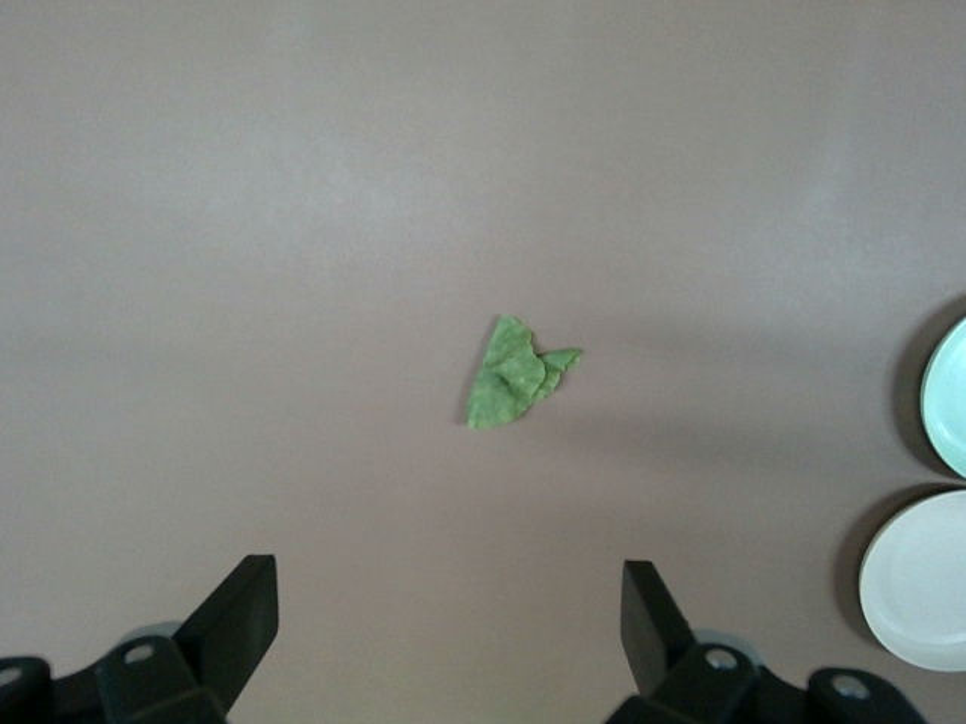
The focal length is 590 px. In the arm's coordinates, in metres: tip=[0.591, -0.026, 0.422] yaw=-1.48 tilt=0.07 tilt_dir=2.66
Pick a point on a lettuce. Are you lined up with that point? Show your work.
Lettuce: at (513, 374)
Spot straight below the gripper: (492, 371)
Offset right in the image ~ 0.020 m
Offset up in the image ~ -0.002 m
Image right, in the arm's axes = (cos(yaw), sin(yaw)) = (cos(-1.48), sin(-1.48)) = (0.091, -0.996)
Image up, in the arm's axes = (-sin(yaw), cos(yaw)) = (0.996, 0.091)
Move = offset right * image right + offset up * image up = 0.020 * (0.091, -0.996) + (-0.002) * (0.996, 0.091) = (0.000, -0.020) m
Target = tip + move = (0.591, -0.026) + (0.000, -0.020) = (0.591, -0.046) m
Distance to move = sqrt(0.000**2 + (-0.020)**2) = 0.02000 m
Lined up (within 0.02 m)? 0.02000 >= 0.02, so no
